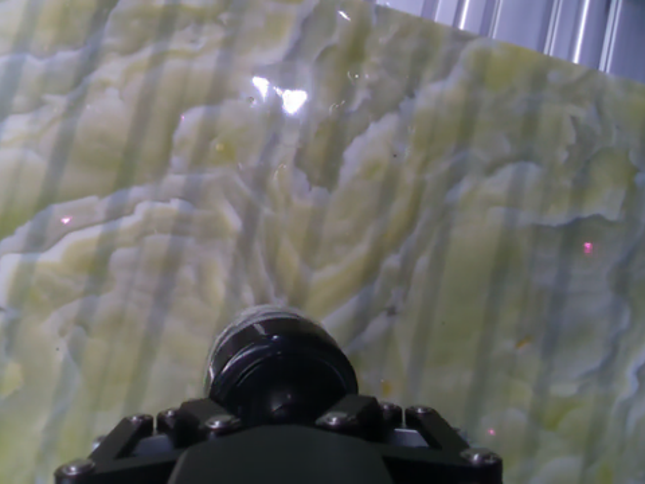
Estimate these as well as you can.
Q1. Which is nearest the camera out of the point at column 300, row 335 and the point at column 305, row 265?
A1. the point at column 300, row 335

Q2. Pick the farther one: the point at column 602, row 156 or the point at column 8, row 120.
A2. the point at column 602, row 156

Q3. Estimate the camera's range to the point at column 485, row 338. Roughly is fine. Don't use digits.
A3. thirty-nine centimetres

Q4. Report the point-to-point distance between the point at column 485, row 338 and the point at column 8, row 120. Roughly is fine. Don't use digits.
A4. thirty-two centimetres

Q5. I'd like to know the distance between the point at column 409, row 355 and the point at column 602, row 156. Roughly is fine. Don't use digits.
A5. eighteen centimetres

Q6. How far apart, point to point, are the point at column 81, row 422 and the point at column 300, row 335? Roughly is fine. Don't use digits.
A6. nineteen centimetres

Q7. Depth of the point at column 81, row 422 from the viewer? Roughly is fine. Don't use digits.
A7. thirty-five centimetres

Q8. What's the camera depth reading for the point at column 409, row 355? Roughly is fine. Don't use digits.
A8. thirty-eight centimetres

